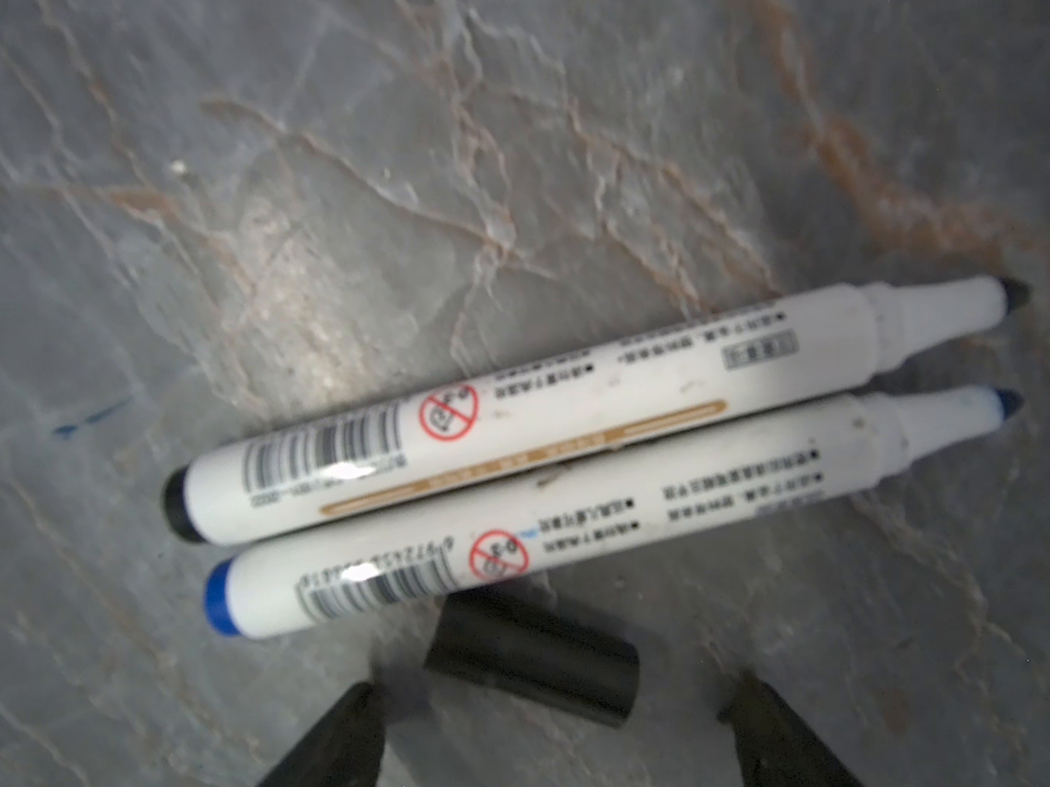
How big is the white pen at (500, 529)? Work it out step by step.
Real span: about 12.3 cm
Edge pixels: (204, 605), (1020, 398)
Span in the image = sqrt((1020 - 204)^2 + (605 - 398)^2) = 842 px
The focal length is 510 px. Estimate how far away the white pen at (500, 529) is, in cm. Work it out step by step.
Depth = focal length * real span / span in the image = 510 * 12.3 / 842 = 7.5 cm
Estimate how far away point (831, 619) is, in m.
0.091
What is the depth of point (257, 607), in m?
0.076
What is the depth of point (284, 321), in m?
0.078
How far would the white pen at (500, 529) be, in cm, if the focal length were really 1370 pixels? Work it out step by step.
Depth = focal length * real span / span in the image = 1370 * 12.3 / 842 = 20.0 cm
